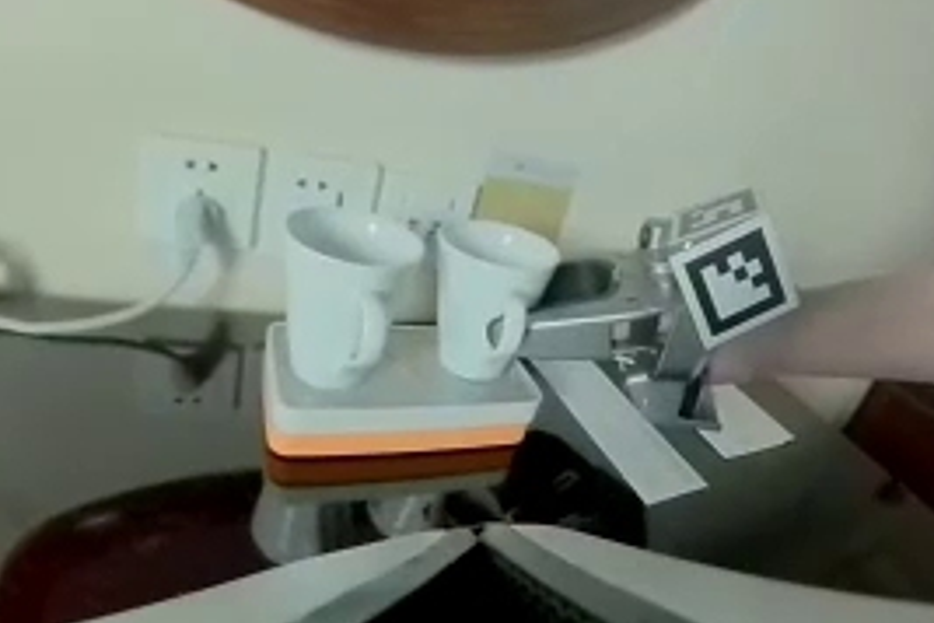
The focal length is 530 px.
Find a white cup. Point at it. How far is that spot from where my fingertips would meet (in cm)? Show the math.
Where the fingertips would meet: pixel (505, 506), depth ≈ 11.0 cm
White cup: pixel (494, 271), depth ≈ 31.7 cm
Ahead = object depth − fingertip depth = 31.7 − 11.0 = 20.7 cm
Right of the fingertips ≈ 0.8 cm
Down from the fingertips ≈ -4.8 cm
Straight-line distance = √(ahead² + right² + down²) = √(20.7² + 0.8² + (-4.8)²) = 21.3 cm
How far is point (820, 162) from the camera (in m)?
0.648
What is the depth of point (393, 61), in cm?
40.7
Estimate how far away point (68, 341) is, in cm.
33.3
